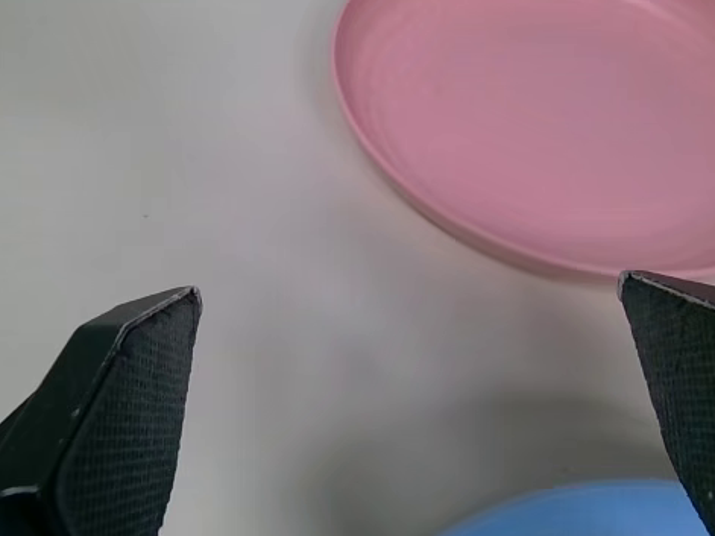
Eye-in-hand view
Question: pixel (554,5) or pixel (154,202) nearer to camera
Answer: Going with pixel (154,202).

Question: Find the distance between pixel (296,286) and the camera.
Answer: Looks like 8 inches.

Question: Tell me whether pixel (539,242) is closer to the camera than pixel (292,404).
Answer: No

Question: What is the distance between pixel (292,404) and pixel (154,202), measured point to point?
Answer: 4 inches

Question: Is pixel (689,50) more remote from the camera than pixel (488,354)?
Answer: Yes

